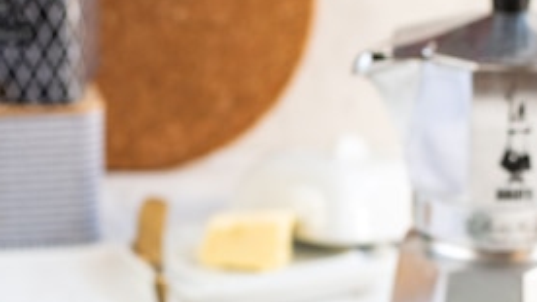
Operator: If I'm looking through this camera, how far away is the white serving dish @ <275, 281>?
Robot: 94.1 centimeters
